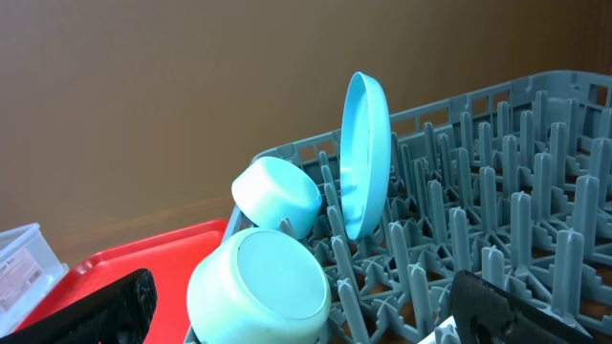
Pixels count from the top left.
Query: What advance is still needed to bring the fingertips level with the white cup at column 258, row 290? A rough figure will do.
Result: about 9 centimeters
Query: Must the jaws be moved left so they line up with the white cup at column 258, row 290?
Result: yep
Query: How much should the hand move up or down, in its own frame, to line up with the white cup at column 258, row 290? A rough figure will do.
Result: 10 centimeters down
